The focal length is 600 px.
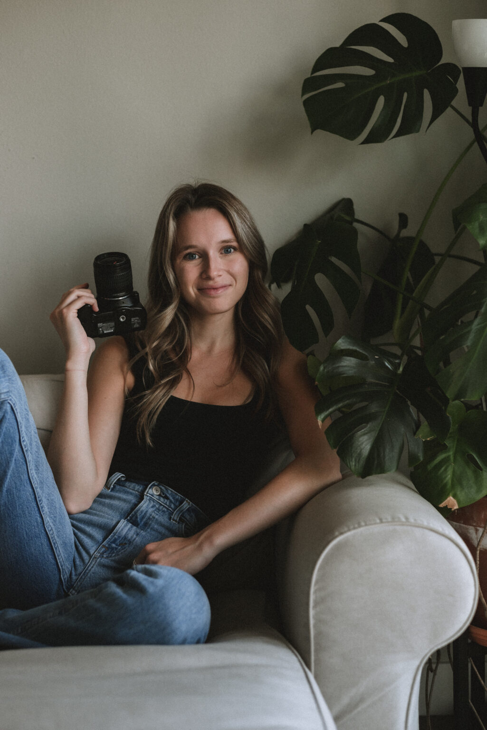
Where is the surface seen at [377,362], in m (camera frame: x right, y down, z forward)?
(0.25, 0.00, 1.13)

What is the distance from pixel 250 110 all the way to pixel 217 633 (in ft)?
4.12

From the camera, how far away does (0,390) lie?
1007mm

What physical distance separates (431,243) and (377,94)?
1.58 feet

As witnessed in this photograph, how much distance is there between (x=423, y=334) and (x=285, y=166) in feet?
2.37

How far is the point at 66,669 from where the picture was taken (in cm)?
79

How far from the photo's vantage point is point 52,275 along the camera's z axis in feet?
5.53

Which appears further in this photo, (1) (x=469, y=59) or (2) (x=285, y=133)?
(2) (x=285, y=133)

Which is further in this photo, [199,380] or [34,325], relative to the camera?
[34,325]

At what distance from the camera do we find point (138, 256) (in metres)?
1.68

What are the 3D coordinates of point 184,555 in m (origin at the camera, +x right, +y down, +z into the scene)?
(-0.11, 0.36, 1.13)

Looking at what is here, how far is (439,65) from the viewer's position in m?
1.32

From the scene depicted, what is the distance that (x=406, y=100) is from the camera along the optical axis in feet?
4.38

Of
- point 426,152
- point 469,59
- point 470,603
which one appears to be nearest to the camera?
point 470,603

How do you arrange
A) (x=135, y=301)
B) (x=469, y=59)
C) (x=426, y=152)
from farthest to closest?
(x=426, y=152) → (x=135, y=301) → (x=469, y=59)

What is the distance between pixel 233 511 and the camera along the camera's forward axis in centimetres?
118

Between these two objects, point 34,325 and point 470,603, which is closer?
point 470,603

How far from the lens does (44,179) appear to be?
162cm

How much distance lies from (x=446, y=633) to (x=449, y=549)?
0.46 ft

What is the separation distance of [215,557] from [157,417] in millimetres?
330

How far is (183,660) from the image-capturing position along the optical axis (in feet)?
2.69

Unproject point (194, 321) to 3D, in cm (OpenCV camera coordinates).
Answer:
(-12, -11, 146)

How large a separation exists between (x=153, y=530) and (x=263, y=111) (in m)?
1.09
